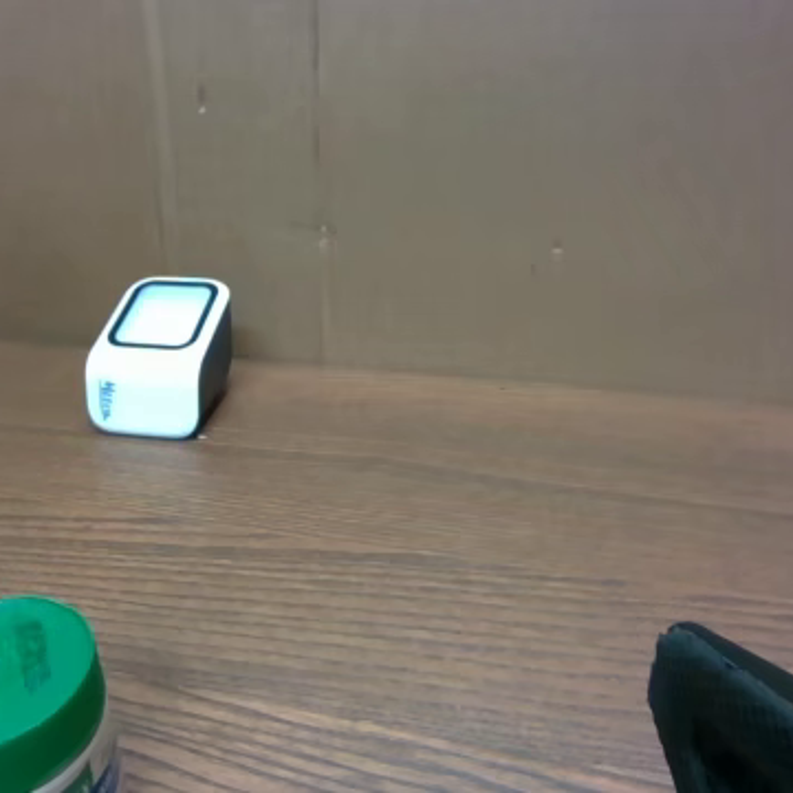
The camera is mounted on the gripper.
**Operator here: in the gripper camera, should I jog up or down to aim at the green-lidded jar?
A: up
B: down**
B

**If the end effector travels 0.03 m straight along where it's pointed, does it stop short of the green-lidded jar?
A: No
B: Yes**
B

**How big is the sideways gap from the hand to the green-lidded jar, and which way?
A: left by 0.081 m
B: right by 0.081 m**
A

